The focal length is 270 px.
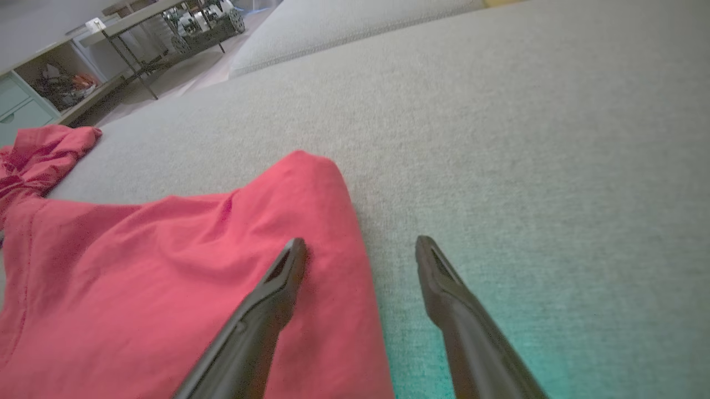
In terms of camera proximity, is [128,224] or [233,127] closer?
[128,224]

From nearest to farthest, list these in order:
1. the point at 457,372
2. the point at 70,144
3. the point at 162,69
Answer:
the point at 457,372 → the point at 70,144 → the point at 162,69

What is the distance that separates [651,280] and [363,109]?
186mm

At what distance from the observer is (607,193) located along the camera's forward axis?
11.9 cm

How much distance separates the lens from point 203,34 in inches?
94.22

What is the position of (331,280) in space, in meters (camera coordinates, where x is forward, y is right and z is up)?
(0.099, -0.008, -0.021)

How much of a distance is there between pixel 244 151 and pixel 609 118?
9.31 inches

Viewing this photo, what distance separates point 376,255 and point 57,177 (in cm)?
40.5

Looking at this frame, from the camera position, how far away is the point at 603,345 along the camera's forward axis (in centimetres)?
9.2

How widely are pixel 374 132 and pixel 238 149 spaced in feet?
0.370

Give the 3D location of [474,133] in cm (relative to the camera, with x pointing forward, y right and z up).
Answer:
(16.0, 7.0, 5.2)

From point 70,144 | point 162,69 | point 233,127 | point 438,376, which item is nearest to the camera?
point 438,376

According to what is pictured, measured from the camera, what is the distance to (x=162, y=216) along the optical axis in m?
0.147

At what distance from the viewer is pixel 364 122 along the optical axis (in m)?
0.195

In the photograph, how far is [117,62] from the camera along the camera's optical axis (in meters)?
2.053

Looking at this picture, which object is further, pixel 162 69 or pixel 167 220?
pixel 162 69

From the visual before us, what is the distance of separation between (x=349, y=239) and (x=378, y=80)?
177 mm

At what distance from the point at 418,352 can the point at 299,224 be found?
2.67 inches

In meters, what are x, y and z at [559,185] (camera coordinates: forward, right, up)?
(0.127, 0.096, 0.018)

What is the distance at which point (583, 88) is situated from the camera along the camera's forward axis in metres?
0.161

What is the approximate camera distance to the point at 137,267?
134 millimetres

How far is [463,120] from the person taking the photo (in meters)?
0.169

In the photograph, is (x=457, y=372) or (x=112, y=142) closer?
(x=457, y=372)
